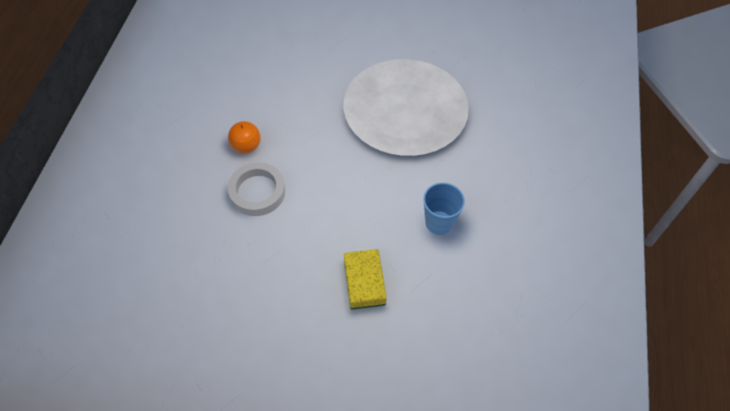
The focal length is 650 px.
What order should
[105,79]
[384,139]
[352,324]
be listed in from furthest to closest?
[105,79]
[384,139]
[352,324]

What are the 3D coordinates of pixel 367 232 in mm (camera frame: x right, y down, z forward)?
(4, 49, 1206)

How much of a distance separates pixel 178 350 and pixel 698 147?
5.917 feet

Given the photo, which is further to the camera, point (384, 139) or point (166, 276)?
point (384, 139)

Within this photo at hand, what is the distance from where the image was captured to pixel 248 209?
1204 millimetres

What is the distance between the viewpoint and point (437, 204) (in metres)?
1.210

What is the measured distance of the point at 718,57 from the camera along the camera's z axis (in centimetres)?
171.4

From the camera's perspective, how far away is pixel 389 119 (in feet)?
4.400

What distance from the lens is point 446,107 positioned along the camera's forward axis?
1355 mm

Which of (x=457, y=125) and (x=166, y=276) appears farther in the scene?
(x=457, y=125)

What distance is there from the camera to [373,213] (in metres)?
1.227

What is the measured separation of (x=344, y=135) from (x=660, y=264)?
1122 mm

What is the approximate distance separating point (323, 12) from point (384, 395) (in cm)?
89.1

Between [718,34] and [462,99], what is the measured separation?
88.8cm

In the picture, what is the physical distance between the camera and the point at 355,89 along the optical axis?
1365mm

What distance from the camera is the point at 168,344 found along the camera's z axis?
1.088m

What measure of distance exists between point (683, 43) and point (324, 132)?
1058 millimetres

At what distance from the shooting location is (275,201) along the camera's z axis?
3.973 feet

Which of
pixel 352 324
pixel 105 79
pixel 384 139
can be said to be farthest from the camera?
pixel 105 79

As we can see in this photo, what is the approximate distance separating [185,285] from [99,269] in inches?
6.24

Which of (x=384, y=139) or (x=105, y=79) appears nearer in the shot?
(x=384, y=139)

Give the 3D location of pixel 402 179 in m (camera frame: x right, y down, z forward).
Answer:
(0.074, -0.050, 1.268)

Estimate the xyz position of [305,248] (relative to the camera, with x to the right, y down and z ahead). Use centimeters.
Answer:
(-10.9, 7.8, 118.6)
